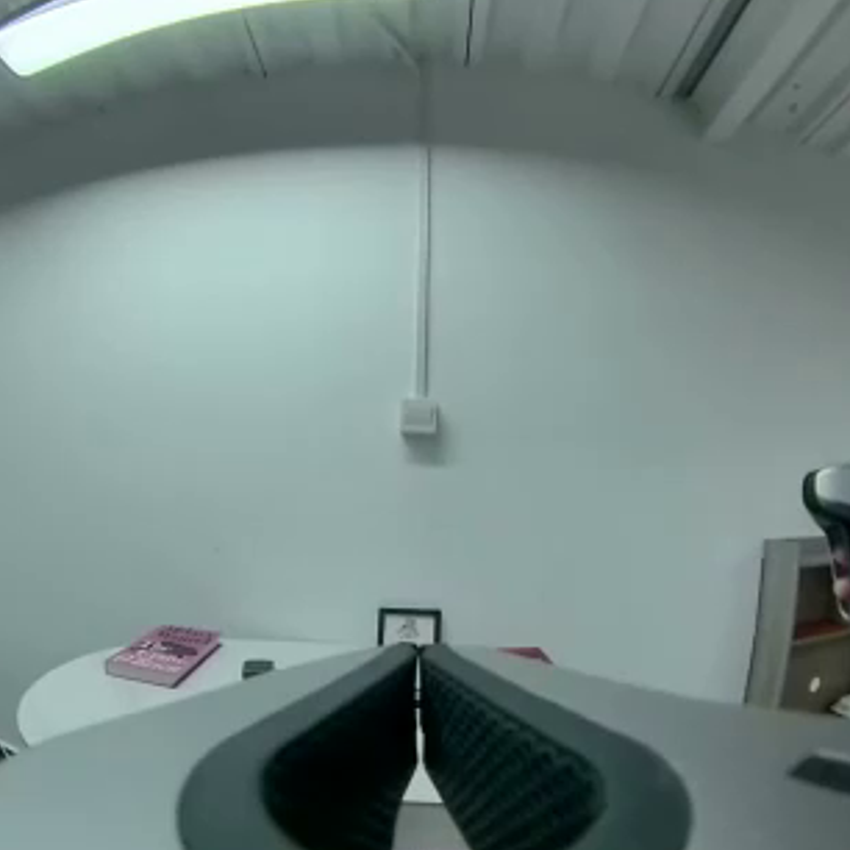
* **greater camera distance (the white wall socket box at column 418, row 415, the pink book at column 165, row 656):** the white wall socket box
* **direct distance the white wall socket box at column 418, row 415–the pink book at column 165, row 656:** 78 cm
